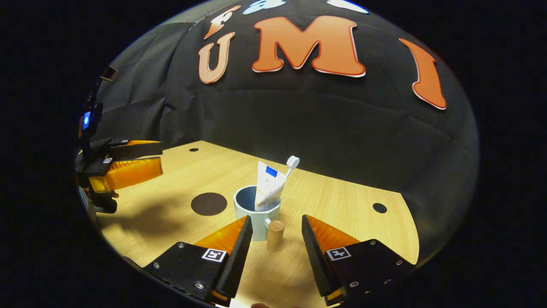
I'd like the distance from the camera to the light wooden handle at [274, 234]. About 6.3 inches.
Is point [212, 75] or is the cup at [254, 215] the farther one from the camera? Point [212, 75] is deeper.
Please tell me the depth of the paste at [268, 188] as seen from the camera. 6.7 inches from the camera.
